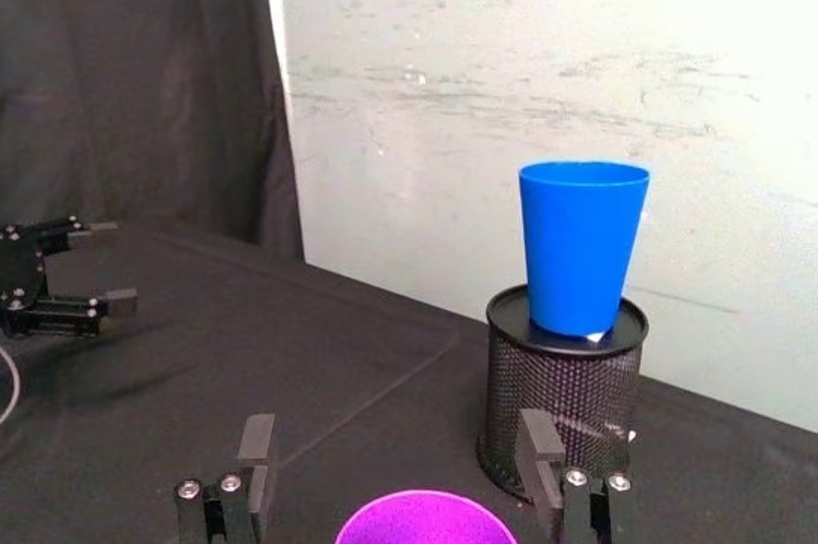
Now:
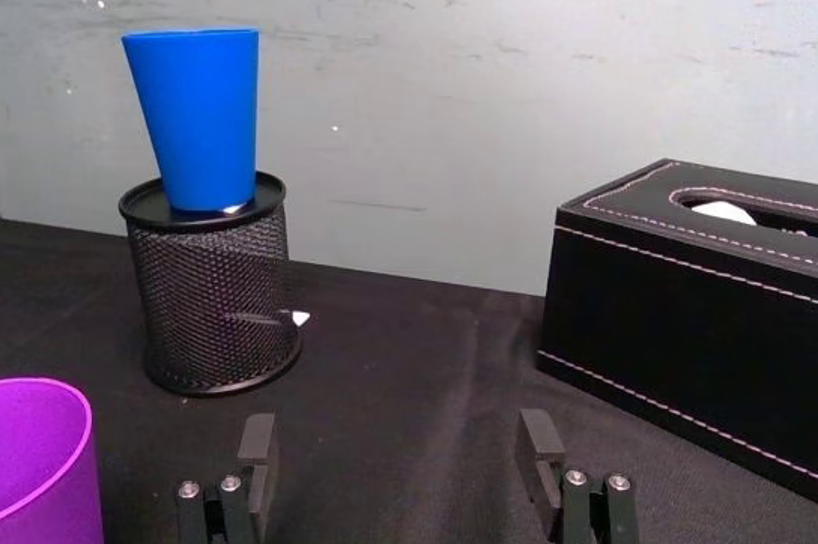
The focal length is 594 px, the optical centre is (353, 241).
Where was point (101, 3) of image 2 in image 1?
[422, 79]
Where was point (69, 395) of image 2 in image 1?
[492, 521]
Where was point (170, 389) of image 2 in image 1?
[502, 487]
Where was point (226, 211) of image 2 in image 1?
[588, 338]
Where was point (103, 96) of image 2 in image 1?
[409, 160]
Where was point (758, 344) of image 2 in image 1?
out of view
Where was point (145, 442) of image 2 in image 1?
hidden
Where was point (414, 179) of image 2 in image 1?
[732, 279]
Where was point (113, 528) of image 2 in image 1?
out of view
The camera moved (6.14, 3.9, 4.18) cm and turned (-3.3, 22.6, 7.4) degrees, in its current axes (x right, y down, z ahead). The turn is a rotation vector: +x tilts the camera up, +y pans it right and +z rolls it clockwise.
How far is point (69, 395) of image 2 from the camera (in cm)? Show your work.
In image 1: (492, 521)
Lens distortion: small
With the camera's turn undone = (492, 521) rotated by (3.3, -22.6, -7.4) degrees = (286, 470)
Disparity in x = 286 - 69 = 217 px
Pixels from centre = 286 - 353 = -67 px
Depth = (focal length * move right - pixels from centre * move ahead) / disparity = (594 * 6.14 - (-67) * 4.18) / 217 = (3647.16 - (-280.06)) / 217 = 3927.22 / 217 = 18.1 cm
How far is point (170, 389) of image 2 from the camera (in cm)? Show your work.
In image 1: (502, 487)
Lens distortion: small
With the camera's turn undone = (502, 487) rotated by (3.3, -22.6, -7.4) degrees = (291, 436)
Disparity in x = 291 - 170 = 121 px
Pixels from centre = 291 - 353 = -62 px
Depth = (focal length * move right - pixels from centre * move ahead) / disparity = (594 * 6.14 - (-62) * 4.18) / 121 = (3647.16 - (-259.16)) / 121 = 3906.32 / 121 = 32.3 cm
